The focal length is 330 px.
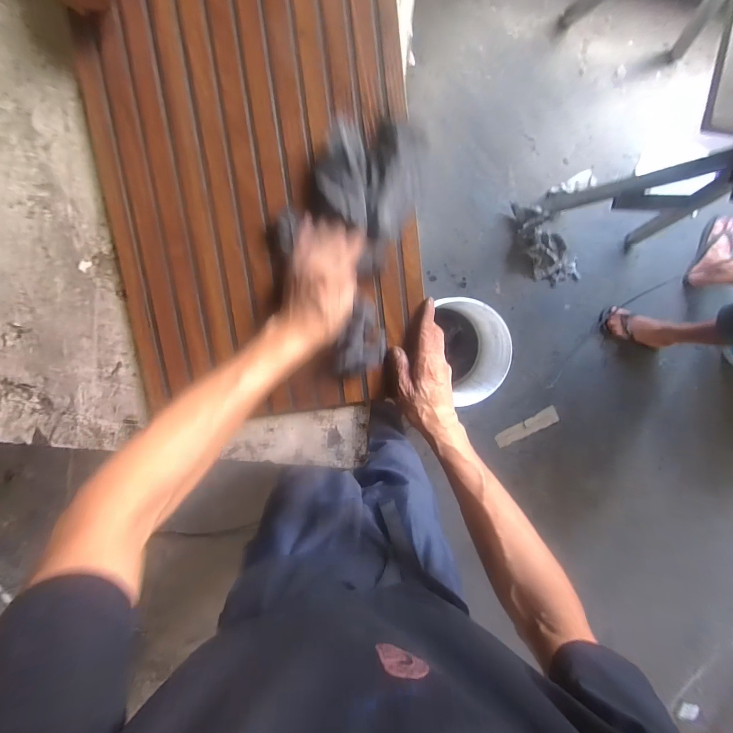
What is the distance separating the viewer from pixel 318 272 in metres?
0.351

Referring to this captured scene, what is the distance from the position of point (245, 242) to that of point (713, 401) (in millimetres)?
1694

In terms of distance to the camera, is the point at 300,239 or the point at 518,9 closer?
the point at 300,239

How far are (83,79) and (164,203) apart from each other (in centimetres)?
15.3

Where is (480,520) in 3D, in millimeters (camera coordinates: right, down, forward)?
(131, 176, 377)

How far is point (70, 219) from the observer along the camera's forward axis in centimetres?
40.7

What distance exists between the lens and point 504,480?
1306 millimetres

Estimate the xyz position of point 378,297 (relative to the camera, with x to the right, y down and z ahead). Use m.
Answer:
(0.015, -0.089, 0.422)

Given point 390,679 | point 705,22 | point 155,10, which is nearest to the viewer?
point 390,679

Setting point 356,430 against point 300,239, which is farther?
point 356,430

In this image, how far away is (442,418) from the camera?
1.308ft

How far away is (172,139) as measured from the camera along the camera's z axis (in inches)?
15.25

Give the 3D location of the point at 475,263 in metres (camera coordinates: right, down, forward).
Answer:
(0.403, -0.384, 1.216)

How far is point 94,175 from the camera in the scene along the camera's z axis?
401mm

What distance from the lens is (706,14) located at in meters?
0.967

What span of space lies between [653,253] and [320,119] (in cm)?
140.9

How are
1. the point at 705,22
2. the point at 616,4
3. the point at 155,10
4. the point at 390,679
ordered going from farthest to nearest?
the point at 616,4
the point at 705,22
the point at 155,10
the point at 390,679

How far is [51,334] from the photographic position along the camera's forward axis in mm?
430

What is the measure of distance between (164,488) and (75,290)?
12.48 inches

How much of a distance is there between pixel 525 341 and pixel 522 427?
0.342 metres

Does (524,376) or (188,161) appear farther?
(524,376)

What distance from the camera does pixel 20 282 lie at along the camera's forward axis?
1.375 feet

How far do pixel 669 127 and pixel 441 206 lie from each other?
81.1 centimetres
